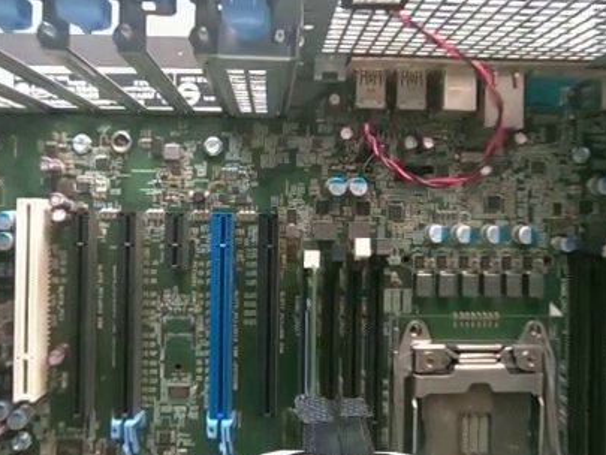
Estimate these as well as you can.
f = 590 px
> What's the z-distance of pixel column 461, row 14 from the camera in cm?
~18.3 cm.
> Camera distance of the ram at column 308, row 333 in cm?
~25.2 cm.
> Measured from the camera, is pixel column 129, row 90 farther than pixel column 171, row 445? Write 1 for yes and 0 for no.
0
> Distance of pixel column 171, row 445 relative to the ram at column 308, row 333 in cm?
~8.5 cm.
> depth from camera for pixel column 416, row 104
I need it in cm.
~25.7 cm.
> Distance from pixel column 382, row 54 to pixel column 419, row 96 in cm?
~3.2 cm.
